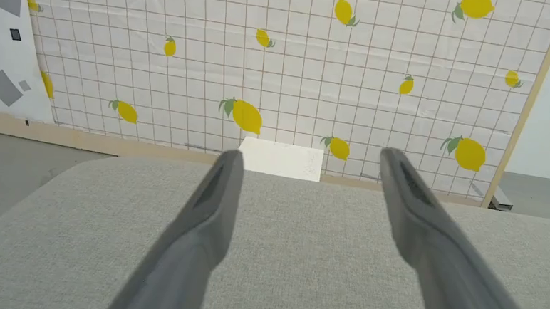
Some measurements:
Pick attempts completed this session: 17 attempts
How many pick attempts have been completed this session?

17 pick attempts have been completed this session.

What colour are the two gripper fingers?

Grey

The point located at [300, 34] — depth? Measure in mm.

About 809 millimetres

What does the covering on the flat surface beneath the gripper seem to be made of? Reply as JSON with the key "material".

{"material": "fabric"}

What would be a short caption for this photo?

Gripper facing a fruit-patterned backdrop

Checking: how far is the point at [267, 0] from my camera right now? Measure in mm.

About 783 millimetres

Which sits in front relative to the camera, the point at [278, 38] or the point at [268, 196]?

The point at [268, 196]

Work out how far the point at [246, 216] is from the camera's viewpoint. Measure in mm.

About 367 millimetres

